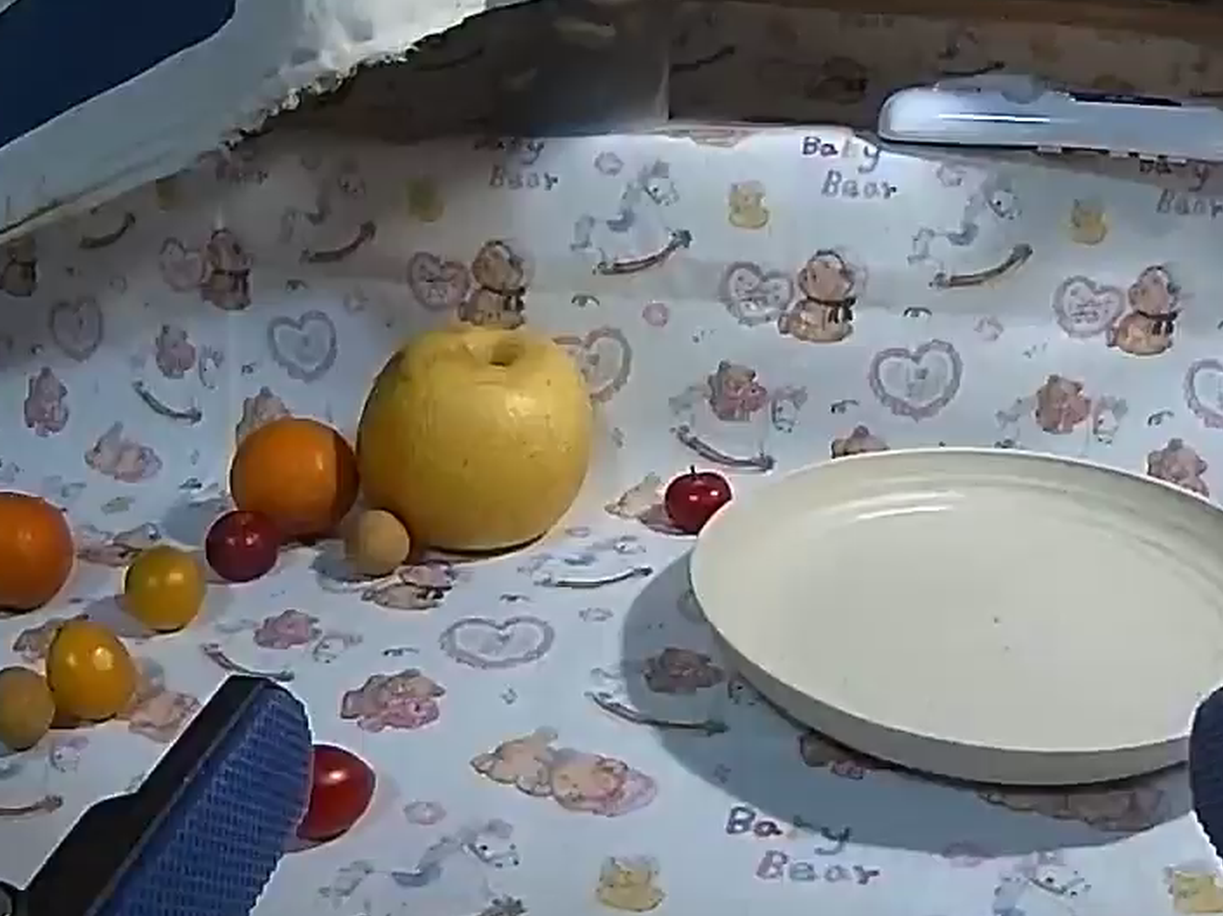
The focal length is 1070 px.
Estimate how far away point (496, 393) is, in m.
0.362
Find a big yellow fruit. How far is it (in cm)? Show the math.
Position in the image: (477, 423)
Endpoints: (359, 433), (589, 446)
Span in pixels = √((589 - 359)² + (446 - 433)²) = 230 px
Real span ≈ 8.4 cm
Distance = focal length × real span / span in pixels = 1070 × 8.4 / 230 = 39.1 cm
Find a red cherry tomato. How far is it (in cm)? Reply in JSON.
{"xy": [342, 783], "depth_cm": 22.9}
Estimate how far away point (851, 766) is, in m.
0.267
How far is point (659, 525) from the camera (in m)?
0.408
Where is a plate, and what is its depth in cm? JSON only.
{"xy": [1015, 619], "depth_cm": 32.9}
